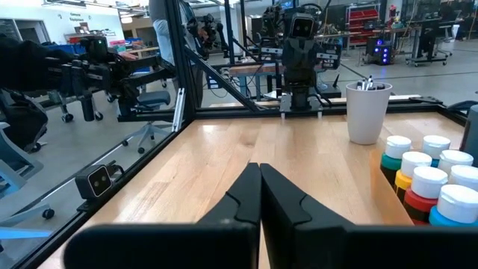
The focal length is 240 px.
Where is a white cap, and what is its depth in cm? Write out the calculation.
Pixel: (430, 178)
Endpoints: (426, 197), (432, 168)
Apparent size = √((432 - 426)² + (197 - 168)²) = 30 px
True size ≈ 3.0 cm
Distance = focal length · true size / apparent size = 240 · 3.0 / 30 = 24.0 cm
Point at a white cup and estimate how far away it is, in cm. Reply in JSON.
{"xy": [367, 101], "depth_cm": 48.4}
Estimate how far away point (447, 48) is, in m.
5.34
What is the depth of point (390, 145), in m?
0.31
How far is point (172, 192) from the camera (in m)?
0.43
